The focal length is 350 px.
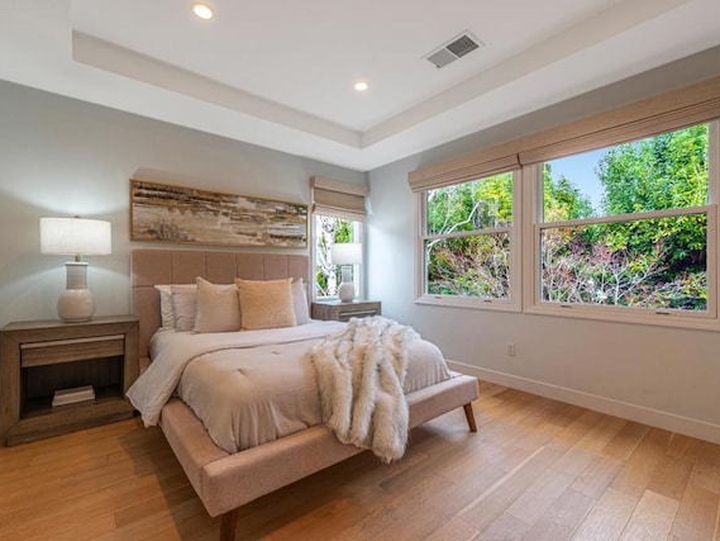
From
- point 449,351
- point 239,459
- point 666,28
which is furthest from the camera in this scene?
point 449,351

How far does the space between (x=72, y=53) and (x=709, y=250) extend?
4349mm

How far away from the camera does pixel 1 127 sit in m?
2.57

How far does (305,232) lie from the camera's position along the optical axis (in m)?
4.13

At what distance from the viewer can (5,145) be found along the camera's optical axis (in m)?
2.58

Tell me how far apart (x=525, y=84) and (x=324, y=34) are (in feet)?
4.95

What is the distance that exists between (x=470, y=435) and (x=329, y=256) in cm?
276

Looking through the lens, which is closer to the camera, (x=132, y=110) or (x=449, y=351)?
(x=132, y=110)

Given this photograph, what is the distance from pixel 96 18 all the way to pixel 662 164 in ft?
12.7

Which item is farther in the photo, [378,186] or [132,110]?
[378,186]

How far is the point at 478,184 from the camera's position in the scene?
3.58 metres

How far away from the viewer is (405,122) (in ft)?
11.0

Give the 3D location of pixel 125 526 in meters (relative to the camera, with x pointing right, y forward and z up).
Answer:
(-1.01, 1.51, -1.11)

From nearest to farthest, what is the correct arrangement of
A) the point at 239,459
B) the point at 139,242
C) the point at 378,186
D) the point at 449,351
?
the point at 239,459
the point at 139,242
the point at 449,351
the point at 378,186

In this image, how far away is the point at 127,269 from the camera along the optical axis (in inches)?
119

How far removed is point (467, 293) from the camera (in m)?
3.68

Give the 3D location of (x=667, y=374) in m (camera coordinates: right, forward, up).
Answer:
(2.13, 2.38, -0.72)

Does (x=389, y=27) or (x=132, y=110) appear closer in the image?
(x=389, y=27)

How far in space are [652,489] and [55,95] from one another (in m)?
4.73

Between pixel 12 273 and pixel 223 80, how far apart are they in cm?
215

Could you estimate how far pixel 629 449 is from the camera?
7.03 feet

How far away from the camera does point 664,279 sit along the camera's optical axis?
8.06 feet

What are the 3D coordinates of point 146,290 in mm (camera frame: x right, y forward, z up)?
(-1856, 3017, -175)
